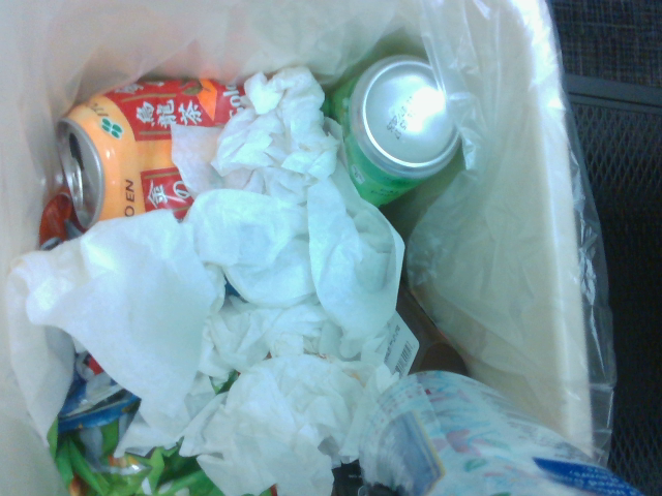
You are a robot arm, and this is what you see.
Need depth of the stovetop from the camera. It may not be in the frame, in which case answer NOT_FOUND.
NOT_FOUND
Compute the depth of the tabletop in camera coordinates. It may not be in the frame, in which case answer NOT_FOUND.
NOT_FOUND
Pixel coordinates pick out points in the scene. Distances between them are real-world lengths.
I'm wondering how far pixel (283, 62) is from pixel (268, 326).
Approx. 14.4 cm.
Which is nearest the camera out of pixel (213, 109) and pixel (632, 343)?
Pixel (213, 109).
